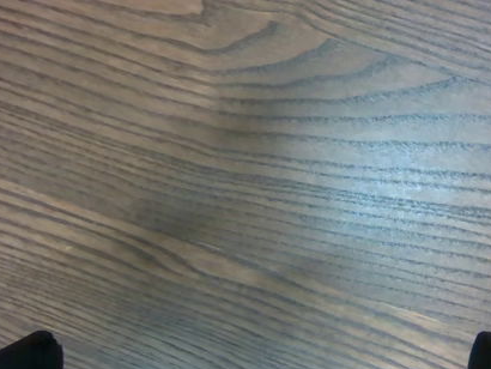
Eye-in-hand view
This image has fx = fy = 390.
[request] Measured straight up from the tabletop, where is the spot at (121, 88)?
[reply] Its height is 0.0 cm.
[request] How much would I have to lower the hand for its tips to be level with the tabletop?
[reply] I'd estimate 10.9 cm.
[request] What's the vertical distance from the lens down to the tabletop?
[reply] The camera is at 20.1 cm.
